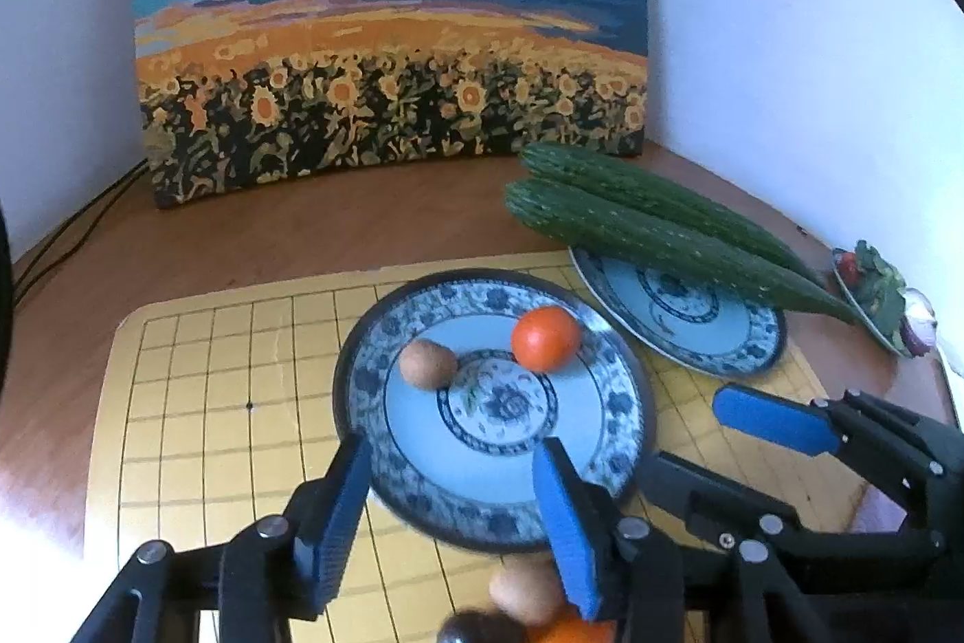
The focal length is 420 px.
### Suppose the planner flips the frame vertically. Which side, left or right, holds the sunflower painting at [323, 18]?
left

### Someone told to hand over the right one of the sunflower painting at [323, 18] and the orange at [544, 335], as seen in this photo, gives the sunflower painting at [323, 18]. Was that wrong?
yes

